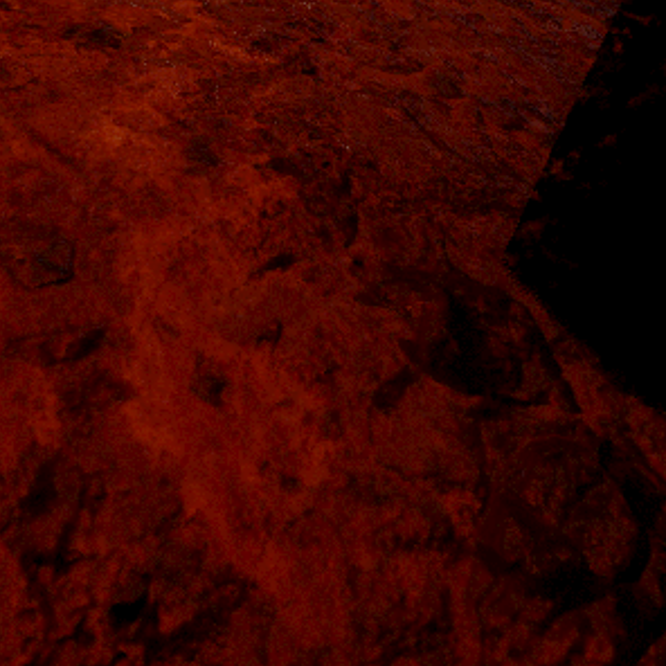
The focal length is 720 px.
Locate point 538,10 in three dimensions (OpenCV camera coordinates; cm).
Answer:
(44, -70, 151)

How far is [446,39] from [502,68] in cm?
11

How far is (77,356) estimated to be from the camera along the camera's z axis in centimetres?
55

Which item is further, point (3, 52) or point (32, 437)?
point (3, 52)

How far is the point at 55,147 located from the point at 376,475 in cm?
46

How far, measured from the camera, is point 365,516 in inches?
21.1

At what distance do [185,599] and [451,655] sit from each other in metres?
0.17

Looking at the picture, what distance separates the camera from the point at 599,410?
709 millimetres

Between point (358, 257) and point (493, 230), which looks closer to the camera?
point (358, 257)

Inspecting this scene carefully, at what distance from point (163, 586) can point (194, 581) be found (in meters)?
0.02

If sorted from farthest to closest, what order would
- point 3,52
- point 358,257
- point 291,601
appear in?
point 3,52 → point 358,257 → point 291,601

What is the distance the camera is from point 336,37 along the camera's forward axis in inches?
42.5

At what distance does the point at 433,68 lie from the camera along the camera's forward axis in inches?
43.4

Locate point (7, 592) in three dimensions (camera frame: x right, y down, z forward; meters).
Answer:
(-0.21, 0.16, 0.47)

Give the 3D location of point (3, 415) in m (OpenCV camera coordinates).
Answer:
(-0.25, 0.06, 0.53)

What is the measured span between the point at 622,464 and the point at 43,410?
49 centimetres

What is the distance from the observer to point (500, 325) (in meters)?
0.73

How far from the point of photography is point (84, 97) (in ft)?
2.55

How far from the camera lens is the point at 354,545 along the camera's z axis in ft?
1.73

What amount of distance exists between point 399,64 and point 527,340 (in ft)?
1.81

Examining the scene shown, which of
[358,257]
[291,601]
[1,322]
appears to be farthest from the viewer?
[358,257]

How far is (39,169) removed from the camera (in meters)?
0.67

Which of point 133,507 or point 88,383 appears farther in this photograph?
point 88,383
